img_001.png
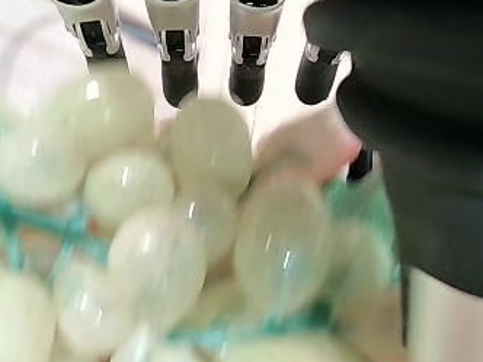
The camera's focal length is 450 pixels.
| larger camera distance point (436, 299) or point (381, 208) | Point (381, 208). |
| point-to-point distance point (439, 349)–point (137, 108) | 8 cm. |
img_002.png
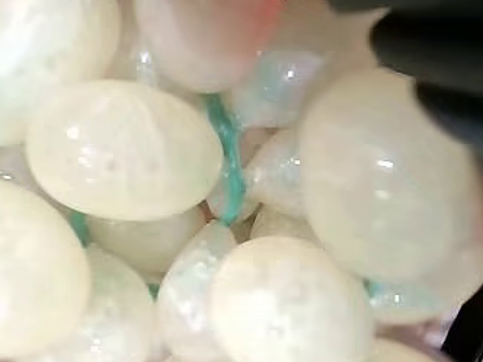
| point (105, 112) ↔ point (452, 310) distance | 7 cm. |
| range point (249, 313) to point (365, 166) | 3 cm. |
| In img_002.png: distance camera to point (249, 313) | 7 cm. |
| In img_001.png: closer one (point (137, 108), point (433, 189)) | Point (433, 189). |
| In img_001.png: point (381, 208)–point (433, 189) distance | 4 cm. |
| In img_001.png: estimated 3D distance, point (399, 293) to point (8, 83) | 12 cm. |
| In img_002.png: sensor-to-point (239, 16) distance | 7 cm. |
